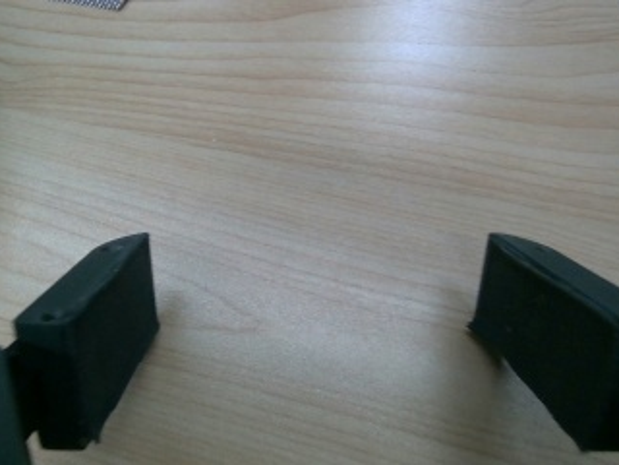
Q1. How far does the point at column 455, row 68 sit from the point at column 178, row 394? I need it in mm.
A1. approx 135 mm

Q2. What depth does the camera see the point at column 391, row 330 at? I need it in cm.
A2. 10.3 cm or so.

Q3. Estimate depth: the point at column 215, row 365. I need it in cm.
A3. Somewhere near 9.7 cm.

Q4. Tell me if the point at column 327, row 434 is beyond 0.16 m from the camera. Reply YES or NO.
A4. NO

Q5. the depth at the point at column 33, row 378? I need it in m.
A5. Approximately 0.059 m.

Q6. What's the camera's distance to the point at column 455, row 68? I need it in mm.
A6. Roughly 149 mm.

